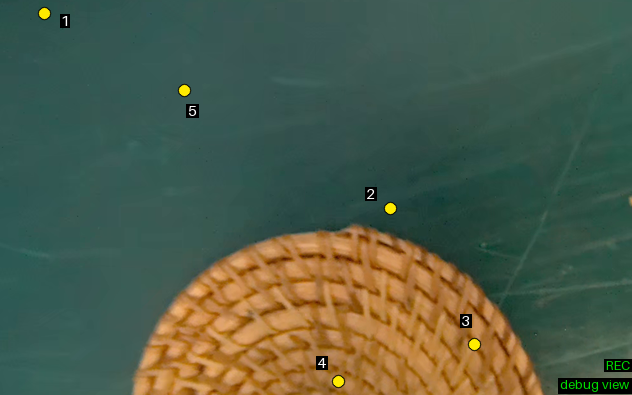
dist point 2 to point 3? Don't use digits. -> Thirty-four millimetres.
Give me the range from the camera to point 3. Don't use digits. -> Eighty millimetres.
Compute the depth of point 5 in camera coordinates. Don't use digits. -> One hundred fourteen millimetres.
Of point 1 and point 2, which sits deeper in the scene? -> Point 1.
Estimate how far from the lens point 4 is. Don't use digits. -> Eighty-nine millimetres.
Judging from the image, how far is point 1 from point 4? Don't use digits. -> One hundred ten millimetres.
